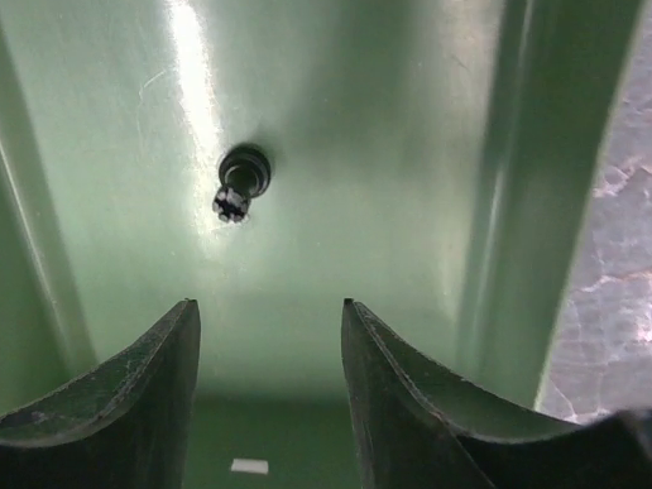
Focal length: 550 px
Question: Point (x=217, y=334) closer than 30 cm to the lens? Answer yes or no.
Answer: Yes

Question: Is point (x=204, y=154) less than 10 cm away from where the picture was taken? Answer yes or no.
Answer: No

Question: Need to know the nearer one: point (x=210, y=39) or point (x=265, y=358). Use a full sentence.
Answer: Of point (x=265, y=358) and point (x=210, y=39), the one nearer the lens is point (x=210, y=39).

